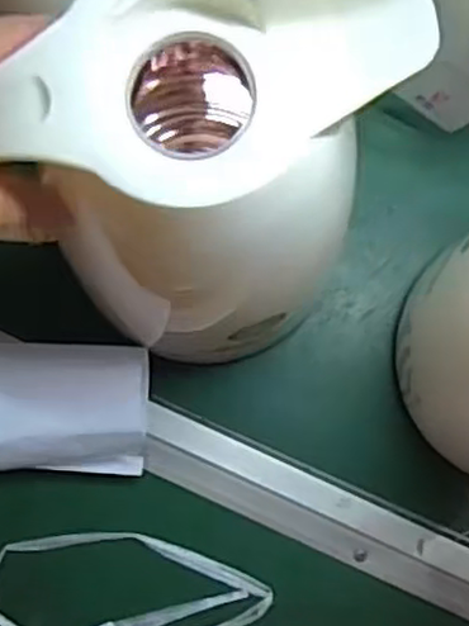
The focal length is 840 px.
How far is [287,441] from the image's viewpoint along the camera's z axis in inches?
21.02

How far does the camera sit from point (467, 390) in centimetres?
45.5

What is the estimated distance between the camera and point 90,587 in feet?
1.627

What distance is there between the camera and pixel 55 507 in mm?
504

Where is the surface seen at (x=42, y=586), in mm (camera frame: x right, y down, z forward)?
(-118, 168, 496)

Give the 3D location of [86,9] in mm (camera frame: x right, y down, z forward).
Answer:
(-53, -107, 312)

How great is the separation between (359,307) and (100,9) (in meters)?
0.276

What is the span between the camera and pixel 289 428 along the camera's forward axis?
0.534m

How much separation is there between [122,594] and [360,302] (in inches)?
9.25

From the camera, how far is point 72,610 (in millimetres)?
494

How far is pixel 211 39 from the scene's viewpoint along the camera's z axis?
33.1 cm

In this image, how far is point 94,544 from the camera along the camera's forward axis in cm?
49.9

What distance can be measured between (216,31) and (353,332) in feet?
0.831

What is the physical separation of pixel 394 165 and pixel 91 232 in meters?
0.256

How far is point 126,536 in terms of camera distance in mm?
500

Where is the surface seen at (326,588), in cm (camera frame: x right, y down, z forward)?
(5.6, 16.9, 50.0)

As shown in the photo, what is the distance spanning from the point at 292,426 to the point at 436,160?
0.632 ft
